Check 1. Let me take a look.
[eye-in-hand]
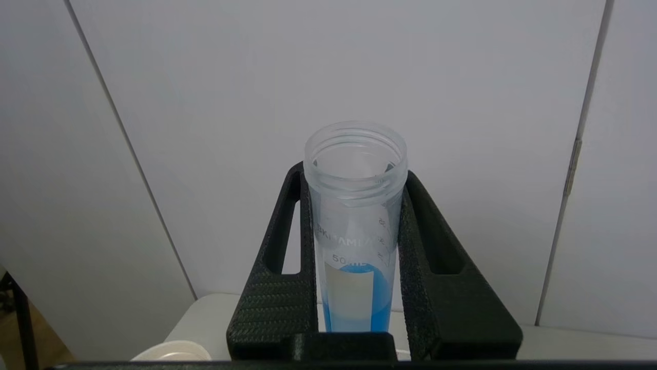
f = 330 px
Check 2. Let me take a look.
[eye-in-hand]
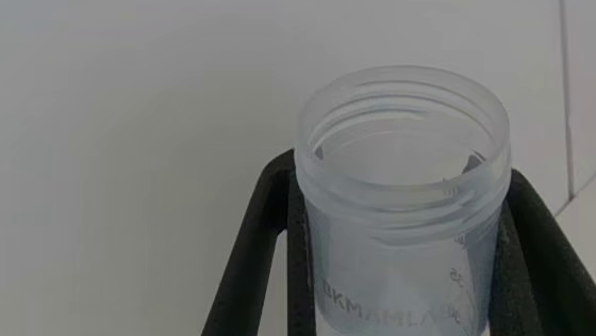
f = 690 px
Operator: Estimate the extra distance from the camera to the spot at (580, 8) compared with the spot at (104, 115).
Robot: 17.7 cm
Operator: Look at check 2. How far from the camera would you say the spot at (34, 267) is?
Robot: 25.5 cm
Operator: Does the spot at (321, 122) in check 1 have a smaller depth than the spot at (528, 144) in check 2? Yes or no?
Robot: yes
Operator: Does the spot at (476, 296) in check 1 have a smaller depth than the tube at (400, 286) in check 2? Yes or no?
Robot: yes
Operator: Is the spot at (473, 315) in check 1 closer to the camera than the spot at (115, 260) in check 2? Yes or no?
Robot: yes
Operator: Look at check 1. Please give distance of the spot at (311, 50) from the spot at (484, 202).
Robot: 18.8 cm
